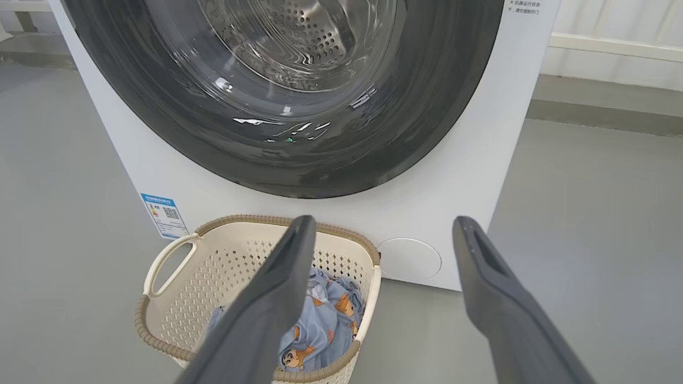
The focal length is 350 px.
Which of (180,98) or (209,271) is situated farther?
(209,271)

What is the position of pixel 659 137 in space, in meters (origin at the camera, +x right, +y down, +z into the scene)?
(0.969, -0.163, 0.962)

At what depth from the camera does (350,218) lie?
517 mm

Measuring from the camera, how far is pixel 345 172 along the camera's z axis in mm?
412

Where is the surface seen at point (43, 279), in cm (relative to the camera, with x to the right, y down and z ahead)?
(-51.3, 15.0, 63.9)

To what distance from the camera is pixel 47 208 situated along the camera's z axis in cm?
77.9

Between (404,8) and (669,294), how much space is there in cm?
66.8

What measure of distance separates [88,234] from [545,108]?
47.90 inches

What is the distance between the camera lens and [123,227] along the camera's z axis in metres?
0.726

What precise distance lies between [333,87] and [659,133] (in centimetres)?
112.4

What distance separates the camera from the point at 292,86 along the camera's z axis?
456mm

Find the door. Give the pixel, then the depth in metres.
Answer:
(457, 92), 0.312 metres

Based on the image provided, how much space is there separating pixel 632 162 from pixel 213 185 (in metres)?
1.029

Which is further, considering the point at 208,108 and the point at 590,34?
the point at 590,34

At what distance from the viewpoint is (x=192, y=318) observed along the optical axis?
519 mm

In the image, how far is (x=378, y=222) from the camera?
0.507 m

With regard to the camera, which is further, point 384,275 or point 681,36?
point 681,36

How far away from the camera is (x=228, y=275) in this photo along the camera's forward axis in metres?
0.584
